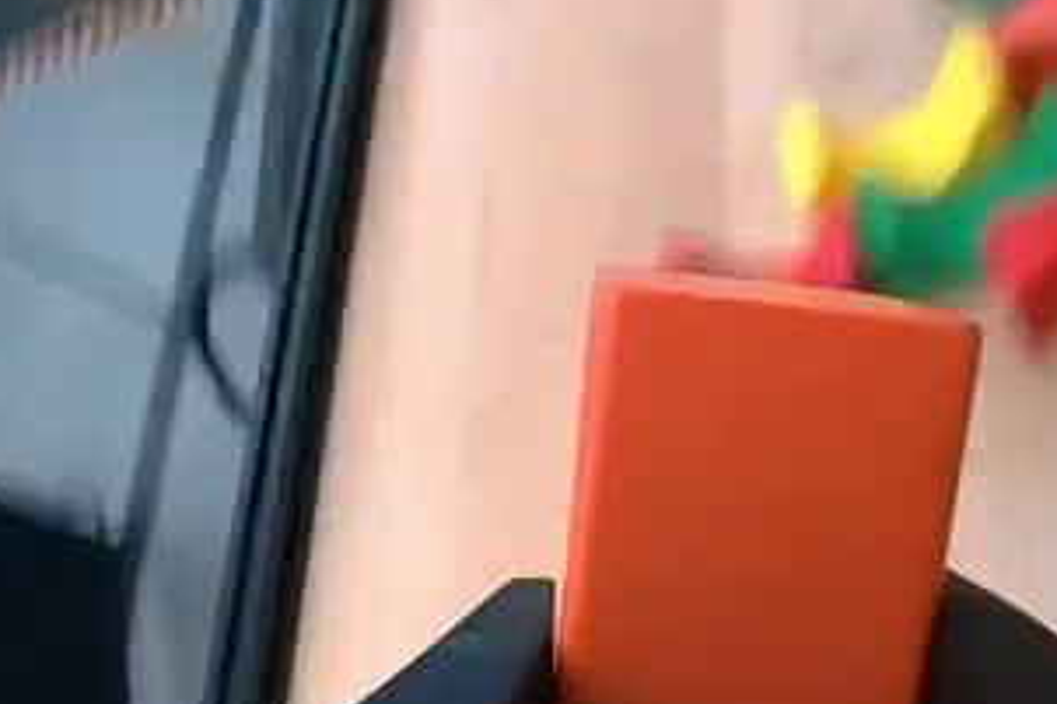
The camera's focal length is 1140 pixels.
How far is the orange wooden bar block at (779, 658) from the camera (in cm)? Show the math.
Physical span ~ 2.9 cm
Edges: (556, 626), (926, 679)
Span in the image = sqrt((926 - 556)**2 + (679 - 626)**2) = 374 px
Distance = focal length * physical span / span in the image = 1140 * 2.9 / 374 = 8.8 cm
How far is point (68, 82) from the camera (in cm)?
238.8
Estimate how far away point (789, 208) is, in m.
0.357
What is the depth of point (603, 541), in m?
0.087
